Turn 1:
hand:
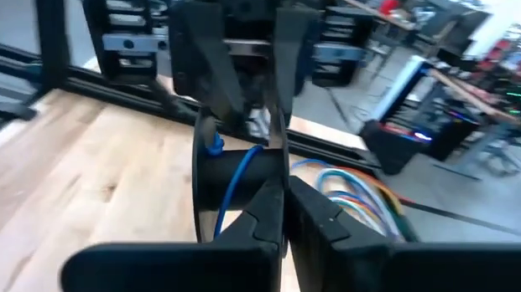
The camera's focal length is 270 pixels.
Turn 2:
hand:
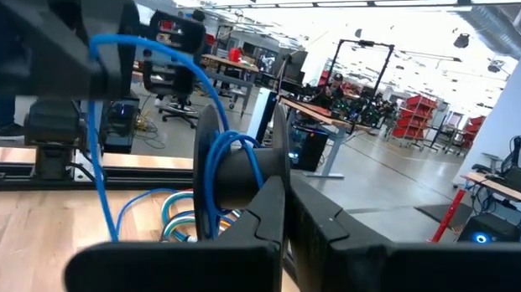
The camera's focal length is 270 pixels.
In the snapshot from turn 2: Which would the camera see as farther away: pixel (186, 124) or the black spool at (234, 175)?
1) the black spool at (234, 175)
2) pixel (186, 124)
2
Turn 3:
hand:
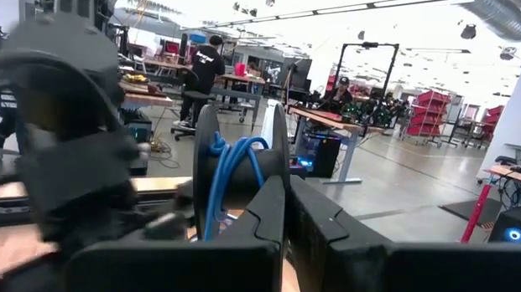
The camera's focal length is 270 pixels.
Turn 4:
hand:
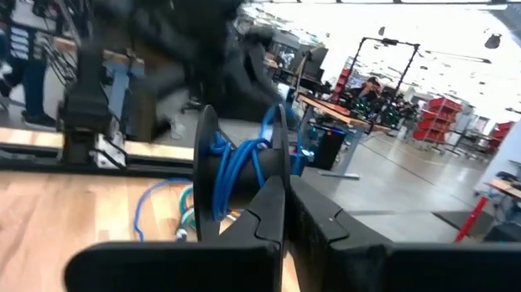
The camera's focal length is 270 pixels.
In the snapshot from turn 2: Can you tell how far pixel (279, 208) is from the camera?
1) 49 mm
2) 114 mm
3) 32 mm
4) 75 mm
4
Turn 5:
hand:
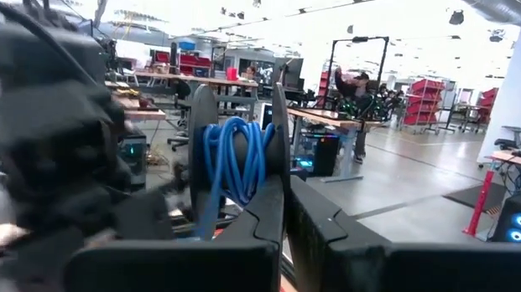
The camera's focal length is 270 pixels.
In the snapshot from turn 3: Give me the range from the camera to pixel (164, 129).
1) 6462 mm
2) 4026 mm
2
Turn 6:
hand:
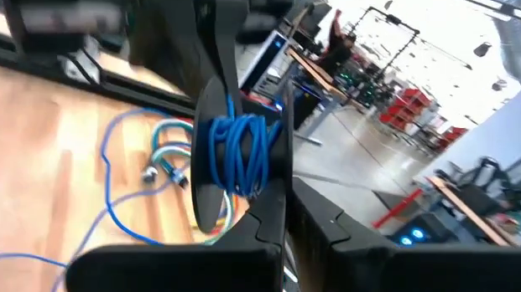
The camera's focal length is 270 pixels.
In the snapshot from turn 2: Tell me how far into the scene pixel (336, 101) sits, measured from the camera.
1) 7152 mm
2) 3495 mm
2
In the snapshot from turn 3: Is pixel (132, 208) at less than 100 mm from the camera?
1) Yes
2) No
2
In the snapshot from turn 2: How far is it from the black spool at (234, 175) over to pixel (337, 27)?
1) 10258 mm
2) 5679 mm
2
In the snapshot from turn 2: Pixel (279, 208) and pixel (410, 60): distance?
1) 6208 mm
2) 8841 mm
1
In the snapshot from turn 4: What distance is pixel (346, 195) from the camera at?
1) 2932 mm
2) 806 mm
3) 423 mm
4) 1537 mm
1
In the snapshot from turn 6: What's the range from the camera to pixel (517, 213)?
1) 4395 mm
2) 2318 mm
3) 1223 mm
2
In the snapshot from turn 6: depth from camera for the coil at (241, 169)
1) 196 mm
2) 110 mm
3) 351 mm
2
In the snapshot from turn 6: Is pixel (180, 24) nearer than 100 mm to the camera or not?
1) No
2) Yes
1
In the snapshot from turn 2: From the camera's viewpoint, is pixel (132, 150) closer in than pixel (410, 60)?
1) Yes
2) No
1
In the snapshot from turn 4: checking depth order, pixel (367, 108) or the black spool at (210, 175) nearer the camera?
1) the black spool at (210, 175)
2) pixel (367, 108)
1
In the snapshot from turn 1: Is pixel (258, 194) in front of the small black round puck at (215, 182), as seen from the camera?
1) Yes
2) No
1
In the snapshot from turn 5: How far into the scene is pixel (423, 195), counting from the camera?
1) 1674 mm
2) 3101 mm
2
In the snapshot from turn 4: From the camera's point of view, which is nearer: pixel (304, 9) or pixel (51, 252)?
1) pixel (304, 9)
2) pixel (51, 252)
2
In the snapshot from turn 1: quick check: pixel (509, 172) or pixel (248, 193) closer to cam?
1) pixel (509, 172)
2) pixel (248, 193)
2
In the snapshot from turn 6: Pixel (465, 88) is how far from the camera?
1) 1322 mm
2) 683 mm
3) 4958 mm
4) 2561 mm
3
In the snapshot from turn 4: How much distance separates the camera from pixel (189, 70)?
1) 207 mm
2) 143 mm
1
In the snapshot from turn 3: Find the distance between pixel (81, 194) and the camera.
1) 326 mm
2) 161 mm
2
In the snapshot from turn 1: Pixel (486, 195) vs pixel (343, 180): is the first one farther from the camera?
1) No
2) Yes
2
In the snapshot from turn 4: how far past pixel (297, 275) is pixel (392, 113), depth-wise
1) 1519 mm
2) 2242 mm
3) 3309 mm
3
